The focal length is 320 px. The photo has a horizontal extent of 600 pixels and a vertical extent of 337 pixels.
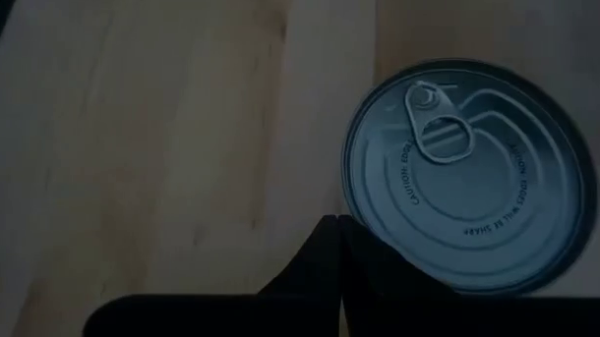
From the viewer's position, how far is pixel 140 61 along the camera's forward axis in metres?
0.166

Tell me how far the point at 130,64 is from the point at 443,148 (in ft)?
0.511

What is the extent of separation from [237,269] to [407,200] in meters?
0.074

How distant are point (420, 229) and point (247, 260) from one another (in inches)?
2.78

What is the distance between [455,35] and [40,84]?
8.46 inches

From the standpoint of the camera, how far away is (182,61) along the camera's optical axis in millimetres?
165

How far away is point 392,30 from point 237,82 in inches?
3.36

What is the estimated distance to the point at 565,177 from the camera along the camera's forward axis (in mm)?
107

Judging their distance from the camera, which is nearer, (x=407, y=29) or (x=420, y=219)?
(x=420, y=219)

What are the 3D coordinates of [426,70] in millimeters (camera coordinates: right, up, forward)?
(49, 38, 122)

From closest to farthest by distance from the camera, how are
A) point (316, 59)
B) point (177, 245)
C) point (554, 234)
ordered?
1. point (554, 234)
2. point (177, 245)
3. point (316, 59)

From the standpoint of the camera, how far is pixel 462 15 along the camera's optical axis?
0.551 feet

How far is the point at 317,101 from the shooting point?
0.155 meters

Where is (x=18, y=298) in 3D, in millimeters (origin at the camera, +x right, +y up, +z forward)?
(-117, -54, 132)

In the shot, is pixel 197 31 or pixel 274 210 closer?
pixel 274 210

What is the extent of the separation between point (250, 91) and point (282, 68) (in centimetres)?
2.1

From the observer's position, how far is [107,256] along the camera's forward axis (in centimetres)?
13.6

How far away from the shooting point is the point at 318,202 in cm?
14.0

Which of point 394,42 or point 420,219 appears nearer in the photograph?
point 420,219

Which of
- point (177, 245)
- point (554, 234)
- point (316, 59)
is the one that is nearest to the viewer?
point (554, 234)

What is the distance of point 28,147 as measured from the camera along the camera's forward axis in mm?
153

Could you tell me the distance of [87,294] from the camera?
13.1 cm

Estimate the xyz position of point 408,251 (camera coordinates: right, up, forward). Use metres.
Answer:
(0.036, -0.027, 0.104)
